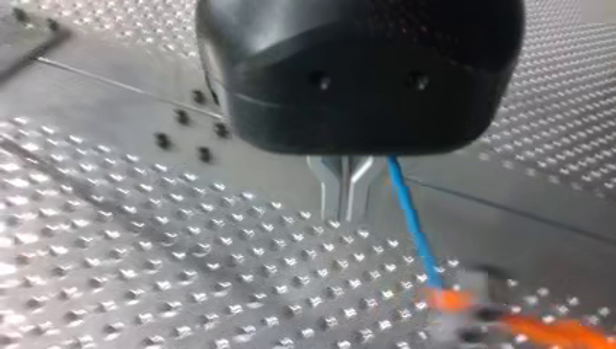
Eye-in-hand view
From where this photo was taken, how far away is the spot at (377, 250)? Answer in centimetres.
28.5 centimetres
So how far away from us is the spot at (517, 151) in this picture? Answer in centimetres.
39.2 centimetres
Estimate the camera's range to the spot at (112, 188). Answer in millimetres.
275 millimetres
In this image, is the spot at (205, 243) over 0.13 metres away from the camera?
Yes
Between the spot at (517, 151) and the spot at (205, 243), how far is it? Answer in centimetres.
28.5 centimetres
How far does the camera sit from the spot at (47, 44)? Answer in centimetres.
36.2 centimetres
